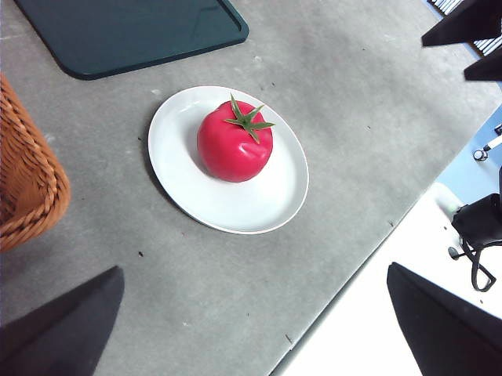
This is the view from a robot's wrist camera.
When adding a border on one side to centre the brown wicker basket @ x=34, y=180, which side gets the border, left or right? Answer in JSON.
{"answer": "left"}
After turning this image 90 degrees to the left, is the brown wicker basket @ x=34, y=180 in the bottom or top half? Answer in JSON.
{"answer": "bottom"}
